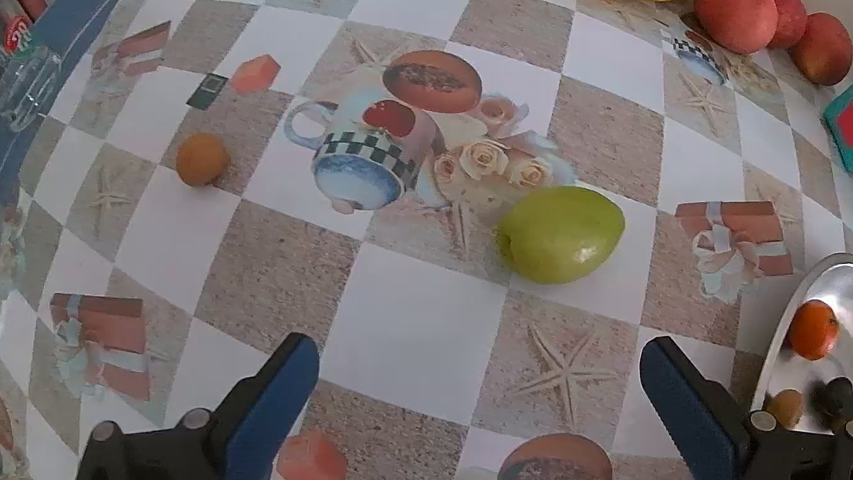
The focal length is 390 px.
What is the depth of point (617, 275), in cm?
17.4
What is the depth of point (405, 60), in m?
0.198
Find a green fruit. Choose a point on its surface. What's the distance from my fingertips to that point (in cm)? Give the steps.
Where the fingertips would meet: at (475, 323), depth ≈ 13.1 cm
Green fruit: at (558, 232), depth ≈ 14.2 cm
Forward = object depth − fingertip depth = 14.2 − 13.1 = 1.1 cm
Right of the fingertips ≈ 3.1 cm
Down from the fingertips ≈ -3.1 cm
Distance = √(forward² + right² + down²) = √(1.1² + 3.1² + (-3.1)²) = 4.5 cm
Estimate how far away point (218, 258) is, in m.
0.152
